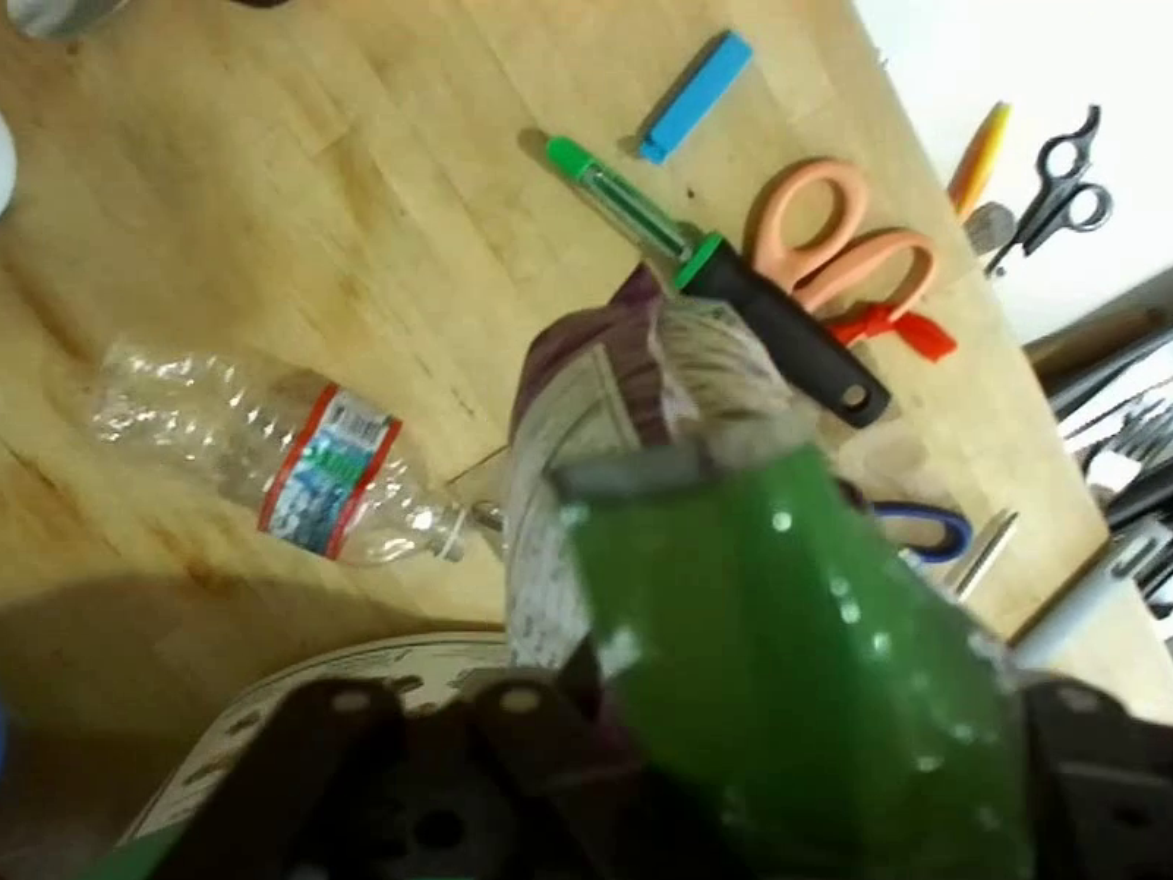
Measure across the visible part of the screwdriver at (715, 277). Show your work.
Real size ≈ 19.2 cm
Opposite edges: (554, 137), (878, 418)
Apparent size = √((878 - 554)² + (418 - 137)²) = 429 px
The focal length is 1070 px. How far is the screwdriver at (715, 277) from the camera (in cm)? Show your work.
Depth = focal length · real size / apparent size = 1070 · 19.2 / 429 = 47.9 cm
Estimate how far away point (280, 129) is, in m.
0.481
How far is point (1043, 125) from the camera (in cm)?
64.2
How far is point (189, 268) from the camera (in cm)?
50.7
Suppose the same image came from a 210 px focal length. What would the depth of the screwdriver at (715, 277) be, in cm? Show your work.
Depth = focal length · real size / apparent size = 210 · 19.2 / 429 = 9.4 cm
